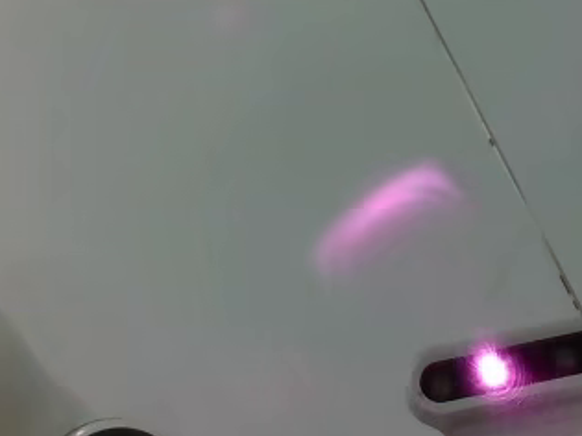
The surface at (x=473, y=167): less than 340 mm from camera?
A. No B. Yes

A.

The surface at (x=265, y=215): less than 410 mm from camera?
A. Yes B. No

B.

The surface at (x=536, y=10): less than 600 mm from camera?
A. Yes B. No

B.

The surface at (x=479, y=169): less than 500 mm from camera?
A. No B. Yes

A.

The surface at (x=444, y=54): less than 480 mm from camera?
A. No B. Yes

A.

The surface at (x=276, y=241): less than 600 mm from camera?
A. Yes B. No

B.

